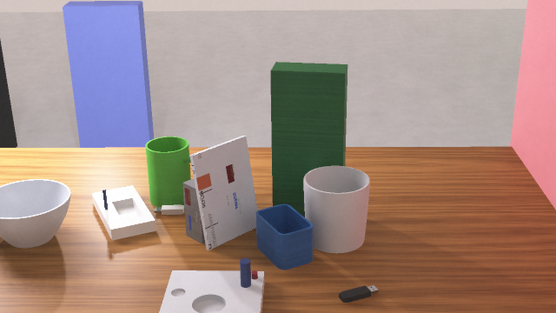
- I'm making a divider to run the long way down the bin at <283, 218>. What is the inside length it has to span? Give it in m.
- roughly 0.08 m
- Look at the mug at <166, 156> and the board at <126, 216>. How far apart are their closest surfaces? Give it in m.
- roughly 0.02 m
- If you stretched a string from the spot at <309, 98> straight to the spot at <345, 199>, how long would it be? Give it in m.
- roughly 0.16 m
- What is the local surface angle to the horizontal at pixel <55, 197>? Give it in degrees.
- roughly 67°
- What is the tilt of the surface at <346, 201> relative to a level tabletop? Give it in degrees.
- roughly 89°
